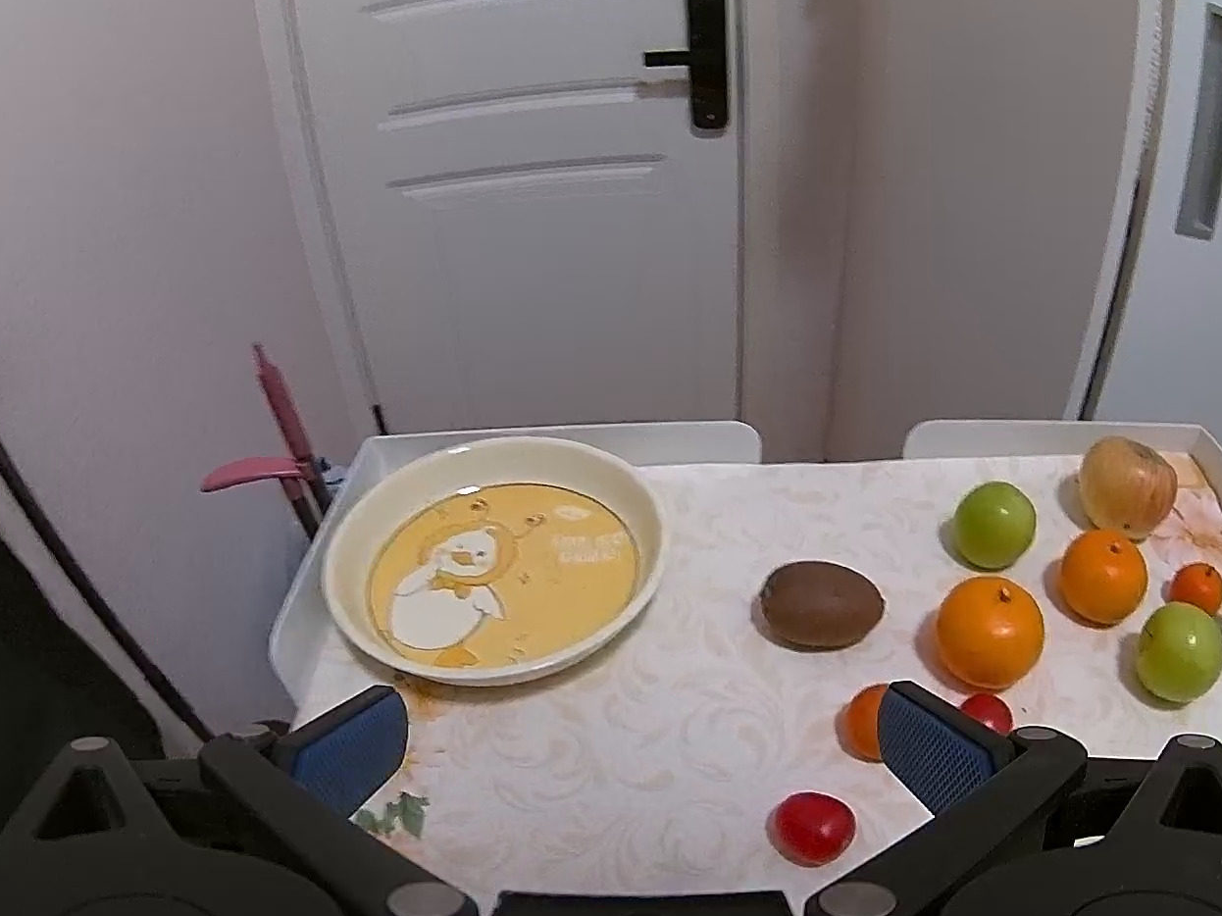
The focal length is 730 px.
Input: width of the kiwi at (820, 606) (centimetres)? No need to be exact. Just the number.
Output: 5
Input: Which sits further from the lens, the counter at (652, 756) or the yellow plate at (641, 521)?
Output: yellow plate
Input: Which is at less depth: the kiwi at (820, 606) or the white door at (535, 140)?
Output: kiwi
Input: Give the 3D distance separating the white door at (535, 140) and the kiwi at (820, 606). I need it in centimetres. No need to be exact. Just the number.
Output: 106
